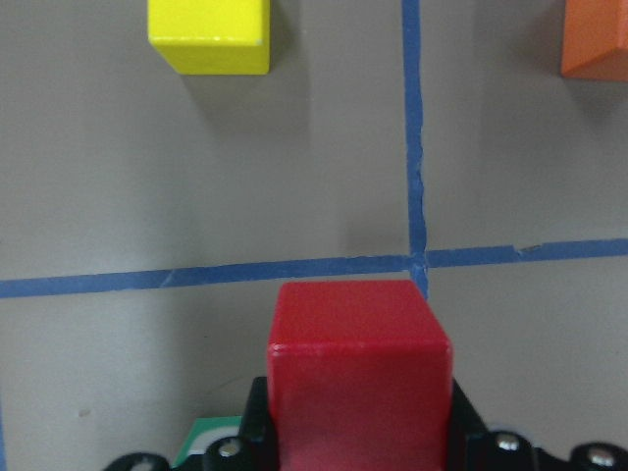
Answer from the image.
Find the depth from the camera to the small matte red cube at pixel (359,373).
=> about 4.9 inches
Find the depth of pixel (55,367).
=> about 9.9 inches
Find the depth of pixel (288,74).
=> about 9.7 inches
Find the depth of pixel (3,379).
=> about 9.9 inches
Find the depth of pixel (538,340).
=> about 10.3 inches
